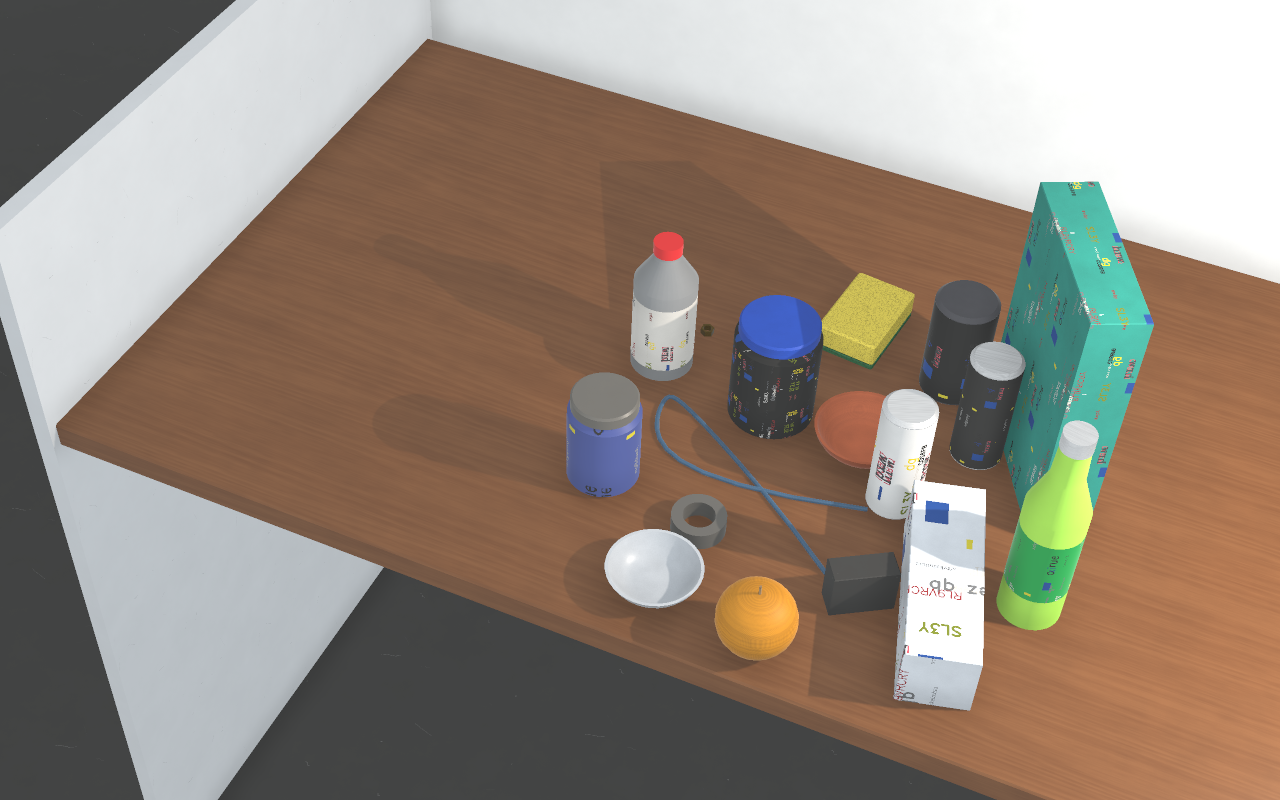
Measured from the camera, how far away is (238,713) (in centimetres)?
238.7

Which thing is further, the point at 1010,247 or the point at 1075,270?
the point at 1010,247

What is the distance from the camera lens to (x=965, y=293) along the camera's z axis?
1.775 m

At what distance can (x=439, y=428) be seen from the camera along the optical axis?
178.5cm

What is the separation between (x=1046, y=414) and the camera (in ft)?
5.383

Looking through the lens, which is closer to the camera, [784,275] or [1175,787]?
[1175,787]

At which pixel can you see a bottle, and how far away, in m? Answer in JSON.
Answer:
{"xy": [664, 311], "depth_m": 1.776}

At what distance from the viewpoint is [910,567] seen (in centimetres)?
158.9

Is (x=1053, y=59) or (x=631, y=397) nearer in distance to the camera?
(x=631, y=397)

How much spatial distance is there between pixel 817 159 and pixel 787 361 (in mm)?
490

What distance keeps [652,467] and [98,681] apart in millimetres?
1166

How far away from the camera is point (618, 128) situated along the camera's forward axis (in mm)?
2156

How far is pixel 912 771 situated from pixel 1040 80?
102.0 cm

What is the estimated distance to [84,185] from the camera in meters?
1.690

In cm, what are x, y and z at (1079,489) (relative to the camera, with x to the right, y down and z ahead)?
(37.8, 7.7, 151.6)

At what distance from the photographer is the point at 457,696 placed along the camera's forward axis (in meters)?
2.546

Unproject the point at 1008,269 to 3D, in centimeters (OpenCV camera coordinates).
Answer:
(41.6, -14.7, 199.3)

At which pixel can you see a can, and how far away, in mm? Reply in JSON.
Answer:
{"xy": [956, 336], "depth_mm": 1764}

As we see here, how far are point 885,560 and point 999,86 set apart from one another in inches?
25.90
